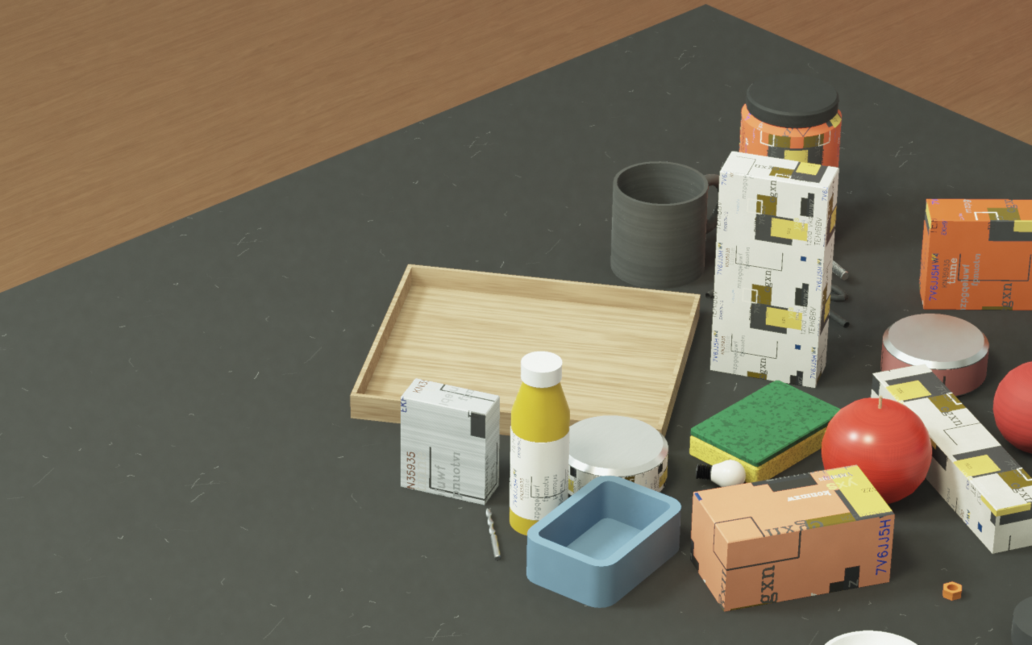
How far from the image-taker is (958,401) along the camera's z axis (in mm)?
2717

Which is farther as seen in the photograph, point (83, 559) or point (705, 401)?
point (705, 401)

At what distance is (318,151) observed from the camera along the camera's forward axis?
5013mm

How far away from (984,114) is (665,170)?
2251 mm

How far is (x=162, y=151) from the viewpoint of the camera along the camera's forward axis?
500.6cm

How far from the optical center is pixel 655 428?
106.74 inches

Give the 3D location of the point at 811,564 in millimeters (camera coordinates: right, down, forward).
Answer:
(214, 176, 2538)

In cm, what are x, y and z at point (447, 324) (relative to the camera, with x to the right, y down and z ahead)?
(-5.7, 0.2, 288.1)

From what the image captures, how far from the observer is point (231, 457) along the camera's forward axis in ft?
8.876

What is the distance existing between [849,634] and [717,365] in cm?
39.8

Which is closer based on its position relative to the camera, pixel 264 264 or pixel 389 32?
pixel 264 264

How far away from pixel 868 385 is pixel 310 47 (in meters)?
2.611

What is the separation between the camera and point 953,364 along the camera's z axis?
2778 mm

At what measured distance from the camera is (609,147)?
3167 mm

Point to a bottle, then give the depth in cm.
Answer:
[538,442], 257.3 cm

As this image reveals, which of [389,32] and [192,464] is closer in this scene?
[192,464]

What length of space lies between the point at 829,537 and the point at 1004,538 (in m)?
0.153

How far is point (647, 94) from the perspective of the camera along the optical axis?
10.702ft
